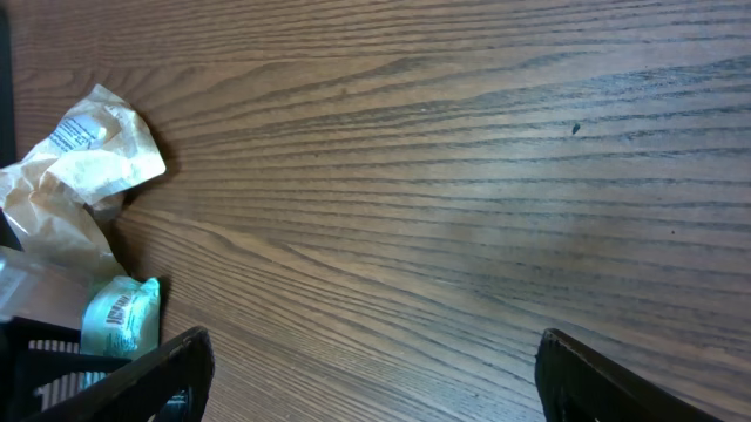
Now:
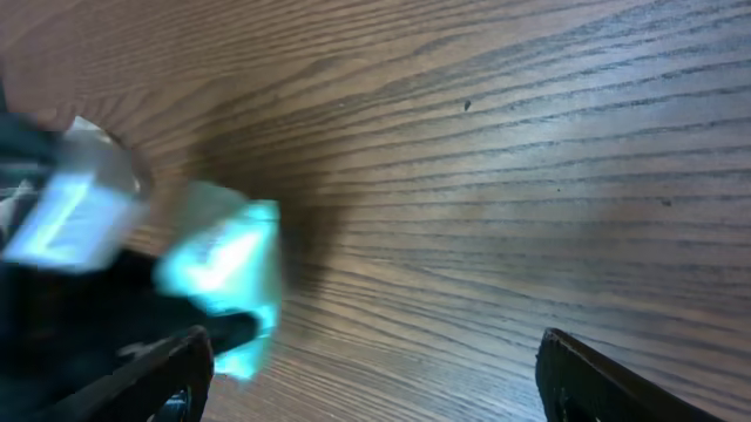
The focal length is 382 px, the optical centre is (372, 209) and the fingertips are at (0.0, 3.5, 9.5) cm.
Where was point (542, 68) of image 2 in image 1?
[673, 100]
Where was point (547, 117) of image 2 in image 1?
[670, 153]
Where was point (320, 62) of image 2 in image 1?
[404, 61]
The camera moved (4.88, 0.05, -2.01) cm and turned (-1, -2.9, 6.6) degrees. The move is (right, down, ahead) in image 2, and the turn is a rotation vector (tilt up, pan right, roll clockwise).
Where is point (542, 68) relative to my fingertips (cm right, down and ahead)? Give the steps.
Match in image 1: (673, 100)
Lens distortion: small
With the camera's turn undone = (673, 100) rotated by (1, 2.9, -6.6) degrees = (692, 51)
Parallax in x = 692 - 542 = 150 px
Pixels from centre = 692 - 372 = 320 px
Depth = (focal length * move right - pixels from centre * move ahead) / parallax = (382 * 4.88 - 320 * (-2.01)) / 150 = (1864.16 - (-643.2)) / 150 = 2507.36 / 150 = 16.7 cm
Right of the camera = (x - centre x) * depth / focal length = (542 - 372) * 16.7 / 382 = 7.4 cm
Down from the camera = (y - centre y) * depth / focal length = (68 - 209) * 16.7 / 382 = -6.2 cm
Offset = (right, down, depth) - fingertips = (7.4, -6.2, 16.7) - (0.0, 3.5, 9.5) = (7.4, -9.7, 7.2) cm
Between the fingers? no
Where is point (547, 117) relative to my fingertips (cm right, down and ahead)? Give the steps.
Match in image 1: (670, 153)
Lens distortion: small
With the camera's turn undone = (670, 153) rotated by (1, 2.9, -6.6) degrees = (694, 107)
Parallax in x = 694 - 547 = 147 px
Pixels from centre = 694 - 372 = 322 px
Depth = (focal length * move right - pixels from centre * move ahead) / parallax = (382 * 4.88 - 322 * (-2.01)) / 147 = (1864.16 - (-647.22)) / 147 = 2511.38 / 147 = 17.1 cm
Right of the camera = (x - centre x) * depth / focal length = (547 - 372) * 17.1 / 382 = 7.8 cm
Down from the camera = (y - centre y) * depth / focal length = (117 - 209) * 17.1 / 382 = -4.1 cm
Offset = (right, down, depth) - fingertips = (7.8, -4.1, 17.1) - (0.0, 3.5, 9.5) = (7.8, -7.6, 7.6) cm
Between the fingers? no
